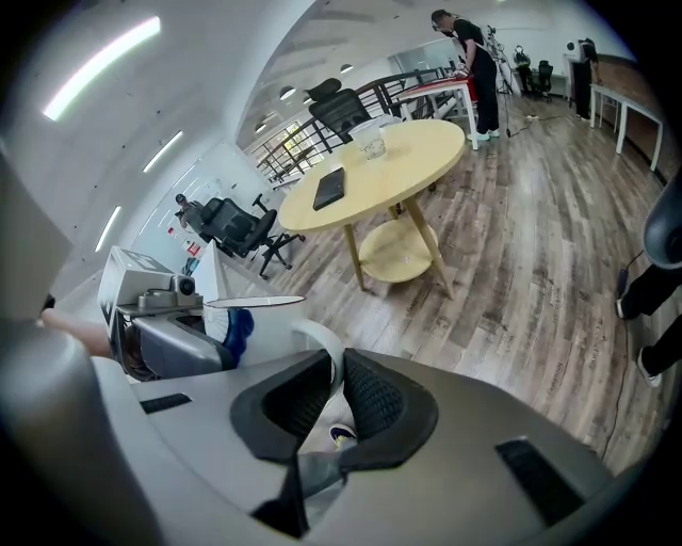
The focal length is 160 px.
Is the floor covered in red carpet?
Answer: No, it looks like wood planks.
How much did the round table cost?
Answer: The photo can't show what the table cost.
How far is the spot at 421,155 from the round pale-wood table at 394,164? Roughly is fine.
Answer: 59 millimeters.
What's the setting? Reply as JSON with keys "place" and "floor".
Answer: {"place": "indoor office or workshop space", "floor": "wood-look planks"}
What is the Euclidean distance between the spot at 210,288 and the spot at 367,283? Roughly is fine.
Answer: 858 millimeters.
